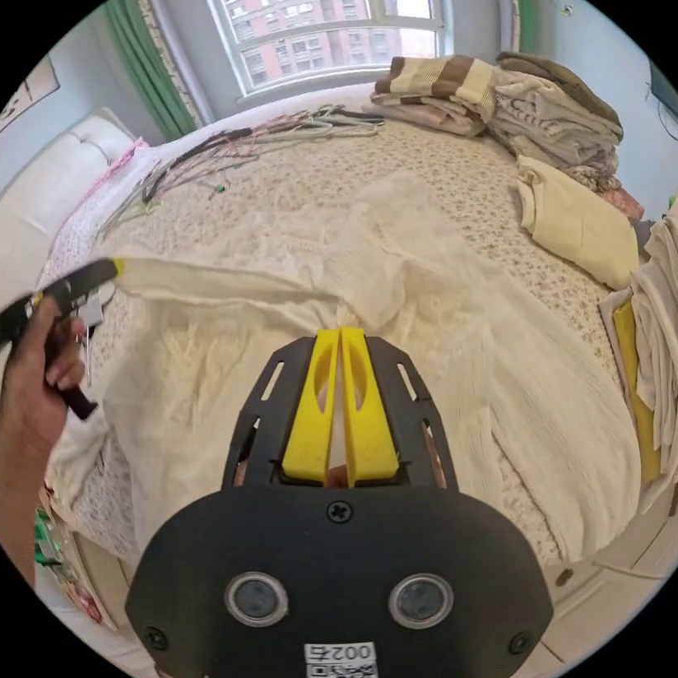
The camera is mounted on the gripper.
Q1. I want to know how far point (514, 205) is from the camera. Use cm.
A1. About 32.8 cm

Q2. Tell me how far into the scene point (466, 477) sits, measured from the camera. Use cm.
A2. About 18.7 cm

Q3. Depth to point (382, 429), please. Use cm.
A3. About 7.1 cm

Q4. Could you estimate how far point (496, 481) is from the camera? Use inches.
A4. About 7.0 in

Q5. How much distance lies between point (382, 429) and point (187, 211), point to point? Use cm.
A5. About 70.1 cm

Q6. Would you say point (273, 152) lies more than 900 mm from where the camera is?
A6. No

